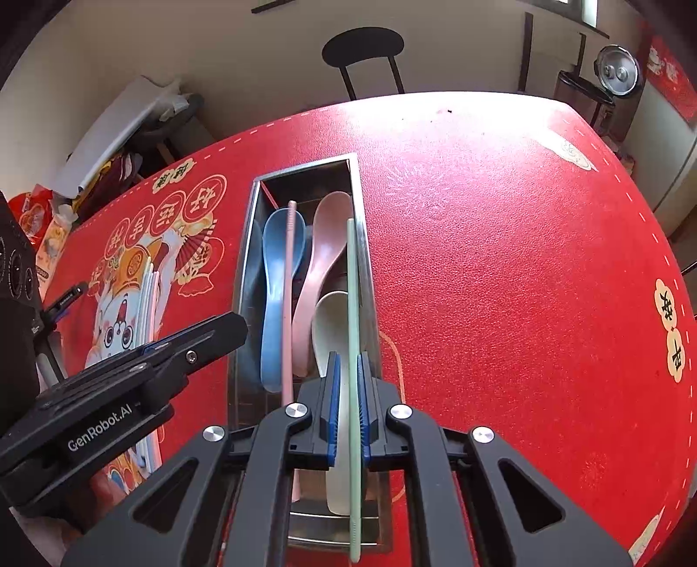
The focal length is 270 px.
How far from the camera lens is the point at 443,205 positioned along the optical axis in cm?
22.3

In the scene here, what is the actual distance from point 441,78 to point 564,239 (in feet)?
3.54

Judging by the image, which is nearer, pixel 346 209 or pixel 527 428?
pixel 527 428

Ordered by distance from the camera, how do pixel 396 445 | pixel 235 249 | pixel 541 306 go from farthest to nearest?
pixel 235 249 > pixel 541 306 > pixel 396 445

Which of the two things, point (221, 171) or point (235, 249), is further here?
point (221, 171)

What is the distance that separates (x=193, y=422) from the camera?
18.6 centimetres

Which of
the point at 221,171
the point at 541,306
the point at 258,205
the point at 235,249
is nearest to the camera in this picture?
the point at 541,306

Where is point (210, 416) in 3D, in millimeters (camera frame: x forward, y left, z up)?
(186, 115, -106)

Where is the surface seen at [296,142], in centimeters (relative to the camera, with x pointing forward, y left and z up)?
(30.8, 6.6, 19.2)

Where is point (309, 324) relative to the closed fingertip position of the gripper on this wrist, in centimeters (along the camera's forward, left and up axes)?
(5.2, 2.6, 1.3)

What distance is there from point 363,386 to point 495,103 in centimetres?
42.5

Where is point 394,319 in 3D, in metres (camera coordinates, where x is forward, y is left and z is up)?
(0.191, -0.035, -0.021)

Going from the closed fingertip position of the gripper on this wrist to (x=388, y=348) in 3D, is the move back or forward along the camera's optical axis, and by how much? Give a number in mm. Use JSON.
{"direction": "forward", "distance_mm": 55}

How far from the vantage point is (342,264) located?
202mm

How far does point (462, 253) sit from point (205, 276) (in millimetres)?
242

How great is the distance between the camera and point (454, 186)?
0.23 meters

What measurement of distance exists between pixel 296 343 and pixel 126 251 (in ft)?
1.16

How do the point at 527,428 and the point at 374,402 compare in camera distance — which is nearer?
the point at 374,402

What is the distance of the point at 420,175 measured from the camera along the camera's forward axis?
9.55 inches

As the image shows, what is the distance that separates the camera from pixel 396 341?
18.5 centimetres

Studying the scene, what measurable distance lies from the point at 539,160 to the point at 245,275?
0.33m

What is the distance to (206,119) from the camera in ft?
2.85

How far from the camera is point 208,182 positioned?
0.32 m

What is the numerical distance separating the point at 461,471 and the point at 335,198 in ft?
0.69

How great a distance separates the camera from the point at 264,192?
0.23 metres

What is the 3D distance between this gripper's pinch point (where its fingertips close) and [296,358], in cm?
6.0

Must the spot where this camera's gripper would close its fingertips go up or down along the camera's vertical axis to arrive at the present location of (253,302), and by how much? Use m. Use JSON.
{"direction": "up", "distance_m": 0.027}
